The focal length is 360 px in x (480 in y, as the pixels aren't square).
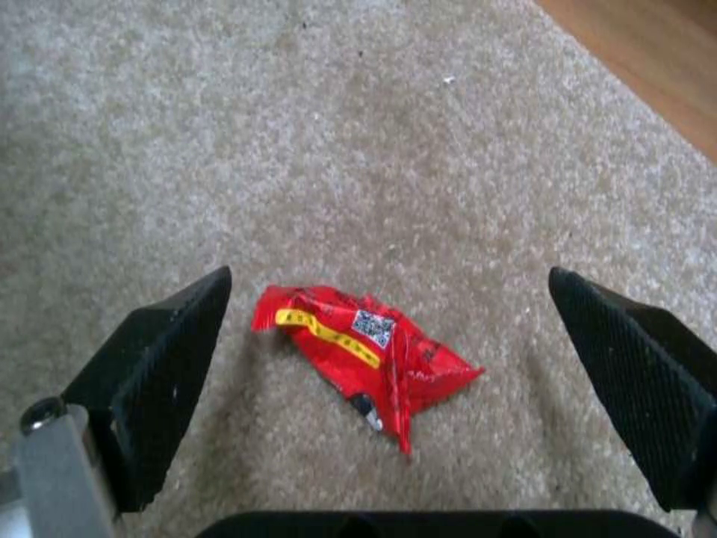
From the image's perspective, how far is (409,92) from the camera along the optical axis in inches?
8.55

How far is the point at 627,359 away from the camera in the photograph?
8.8cm

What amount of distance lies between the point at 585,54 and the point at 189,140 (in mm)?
270

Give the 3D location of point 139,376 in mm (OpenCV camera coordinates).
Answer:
(-44, 16, 73)

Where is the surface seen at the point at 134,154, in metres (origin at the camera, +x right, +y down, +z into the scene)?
(-0.104, -0.040, 0.169)

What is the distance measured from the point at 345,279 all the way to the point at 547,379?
0.294 ft

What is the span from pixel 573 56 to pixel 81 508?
31.7cm

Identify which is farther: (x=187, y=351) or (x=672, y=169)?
(x=672, y=169)

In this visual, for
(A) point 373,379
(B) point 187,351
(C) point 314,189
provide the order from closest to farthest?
(B) point 187,351 → (A) point 373,379 → (C) point 314,189

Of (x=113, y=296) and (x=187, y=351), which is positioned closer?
(x=187, y=351)

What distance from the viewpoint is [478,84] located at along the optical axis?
230 millimetres

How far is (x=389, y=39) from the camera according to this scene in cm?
23.6

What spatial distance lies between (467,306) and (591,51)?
20.8 centimetres

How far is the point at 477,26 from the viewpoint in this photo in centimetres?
25.9

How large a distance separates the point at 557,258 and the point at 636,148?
0.10 metres

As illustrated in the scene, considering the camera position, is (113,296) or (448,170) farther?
(448,170)

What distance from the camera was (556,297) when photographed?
120 mm

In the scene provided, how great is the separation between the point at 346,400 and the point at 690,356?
9.8 centimetres

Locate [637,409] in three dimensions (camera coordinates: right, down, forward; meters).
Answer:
(0.066, 0.025, 0.085)

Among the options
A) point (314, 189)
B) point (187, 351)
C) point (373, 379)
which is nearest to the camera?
point (187, 351)

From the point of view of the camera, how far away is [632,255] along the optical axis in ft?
0.61

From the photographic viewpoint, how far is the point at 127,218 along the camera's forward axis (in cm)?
15.5

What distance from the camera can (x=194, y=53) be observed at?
0.666 feet
